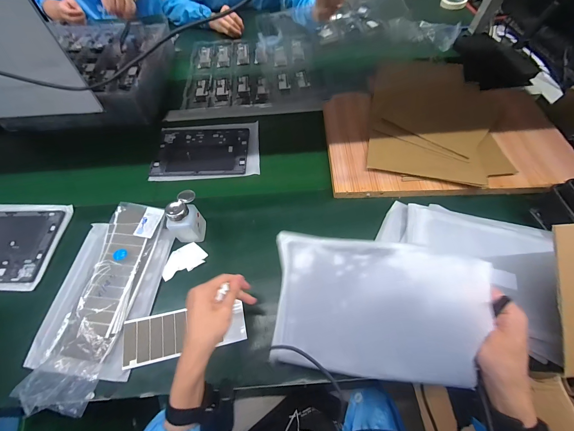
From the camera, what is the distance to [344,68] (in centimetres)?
84.1

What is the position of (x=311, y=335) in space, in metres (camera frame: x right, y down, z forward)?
(0.038, 0.182, 0.383)

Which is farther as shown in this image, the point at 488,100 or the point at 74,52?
the point at 74,52

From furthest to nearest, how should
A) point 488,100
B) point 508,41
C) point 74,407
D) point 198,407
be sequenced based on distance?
1. point 508,41
2. point 488,100
3. point 74,407
4. point 198,407

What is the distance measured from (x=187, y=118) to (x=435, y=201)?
72.6 cm

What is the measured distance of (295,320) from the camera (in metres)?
0.39

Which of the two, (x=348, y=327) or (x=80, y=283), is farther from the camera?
(x=80, y=283)

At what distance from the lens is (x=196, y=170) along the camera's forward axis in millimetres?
666

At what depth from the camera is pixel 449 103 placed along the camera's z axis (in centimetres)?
67.7

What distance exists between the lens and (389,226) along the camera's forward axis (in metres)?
0.56

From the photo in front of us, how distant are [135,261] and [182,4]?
3.621 ft

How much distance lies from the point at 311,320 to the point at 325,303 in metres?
0.04

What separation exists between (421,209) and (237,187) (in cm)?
42.3

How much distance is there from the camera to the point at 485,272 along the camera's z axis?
315 millimetres

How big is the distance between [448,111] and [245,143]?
0.55 m

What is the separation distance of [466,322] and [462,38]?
1.12 meters

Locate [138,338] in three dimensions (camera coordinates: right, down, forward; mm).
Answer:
(-274, 227, 464)

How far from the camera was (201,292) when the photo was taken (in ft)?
1.19

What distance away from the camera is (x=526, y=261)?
0.44 m

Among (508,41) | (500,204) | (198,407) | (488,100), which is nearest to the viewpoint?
(198,407)

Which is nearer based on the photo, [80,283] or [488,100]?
[80,283]

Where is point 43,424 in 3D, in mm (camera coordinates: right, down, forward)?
(-552, 472, 570)

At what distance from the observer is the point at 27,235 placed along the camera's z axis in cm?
57.1
